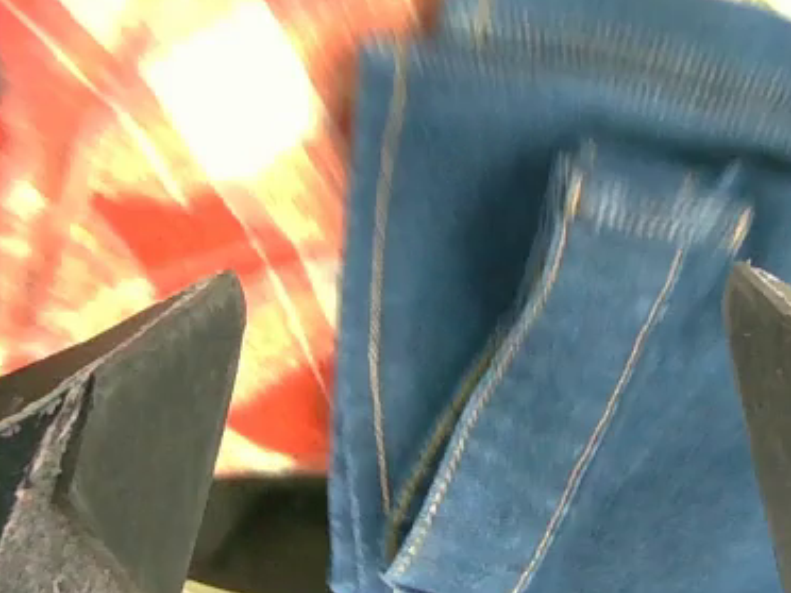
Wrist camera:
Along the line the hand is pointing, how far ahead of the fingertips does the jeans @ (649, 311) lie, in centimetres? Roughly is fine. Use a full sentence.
Ignoring sideways offset, the jeans @ (649, 311) is ahead of the fingertips along the tool axis by 5 centimetres.

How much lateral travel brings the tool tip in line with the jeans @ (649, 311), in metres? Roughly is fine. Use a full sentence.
The left/right gap between the gripper fingers and the jeans @ (649, 311) measures 0.05 metres to the right.

